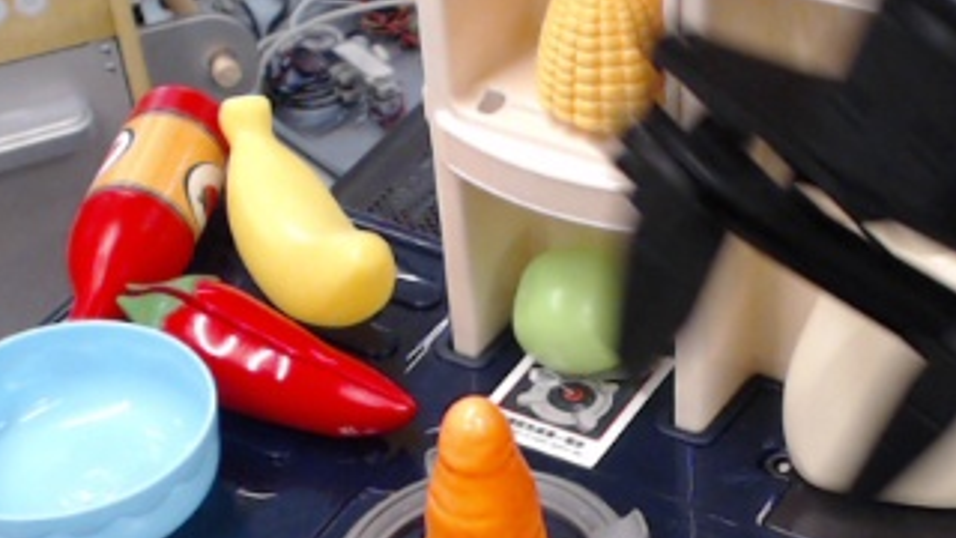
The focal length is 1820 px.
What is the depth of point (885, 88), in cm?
31.0
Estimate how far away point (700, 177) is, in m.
0.339
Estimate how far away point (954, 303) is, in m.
0.338
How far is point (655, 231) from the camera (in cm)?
34.5
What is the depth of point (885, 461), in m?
0.352
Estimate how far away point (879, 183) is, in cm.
32.1
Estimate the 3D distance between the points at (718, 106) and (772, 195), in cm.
2.0
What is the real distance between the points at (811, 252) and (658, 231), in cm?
2.9
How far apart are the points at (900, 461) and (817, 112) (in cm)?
7.0
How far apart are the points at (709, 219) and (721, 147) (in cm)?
1.5
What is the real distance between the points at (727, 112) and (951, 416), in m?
0.072
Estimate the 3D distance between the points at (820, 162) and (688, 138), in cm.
3.0
